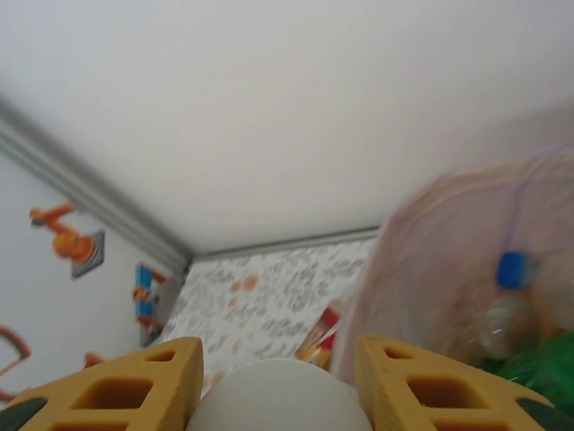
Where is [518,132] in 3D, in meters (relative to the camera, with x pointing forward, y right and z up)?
(0.515, 0.303, 0.109)

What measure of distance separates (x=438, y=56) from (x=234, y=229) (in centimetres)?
58.9

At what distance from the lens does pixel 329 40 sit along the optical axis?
0.478 metres

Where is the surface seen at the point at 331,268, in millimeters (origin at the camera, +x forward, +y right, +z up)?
(715, 80, -96)

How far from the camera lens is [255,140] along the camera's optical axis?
65.6 cm

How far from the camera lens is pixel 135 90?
63.4cm

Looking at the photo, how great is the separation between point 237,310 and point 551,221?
612mm

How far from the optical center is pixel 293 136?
624 millimetres

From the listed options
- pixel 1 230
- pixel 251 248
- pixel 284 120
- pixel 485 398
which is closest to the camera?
pixel 485 398

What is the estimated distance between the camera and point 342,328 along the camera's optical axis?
0.266 meters

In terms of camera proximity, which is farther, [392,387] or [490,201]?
[490,201]

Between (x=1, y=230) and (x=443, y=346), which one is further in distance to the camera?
(x=1, y=230)

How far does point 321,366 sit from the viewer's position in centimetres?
55.7

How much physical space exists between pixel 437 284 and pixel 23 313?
2.520 feet

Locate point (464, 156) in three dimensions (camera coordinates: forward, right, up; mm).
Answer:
(569, 256, 86)

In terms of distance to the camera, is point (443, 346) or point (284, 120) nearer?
point (443, 346)

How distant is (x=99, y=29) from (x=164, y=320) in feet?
2.277

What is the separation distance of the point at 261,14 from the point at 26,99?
535mm

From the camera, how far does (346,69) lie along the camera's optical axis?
1.652 ft

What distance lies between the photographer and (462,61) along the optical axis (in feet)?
1.497

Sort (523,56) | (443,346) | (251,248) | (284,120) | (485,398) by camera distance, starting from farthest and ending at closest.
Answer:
(251,248) → (284,120) → (523,56) → (443,346) → (485,398)

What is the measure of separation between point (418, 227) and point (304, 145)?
356 mm

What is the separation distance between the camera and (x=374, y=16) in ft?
1.443
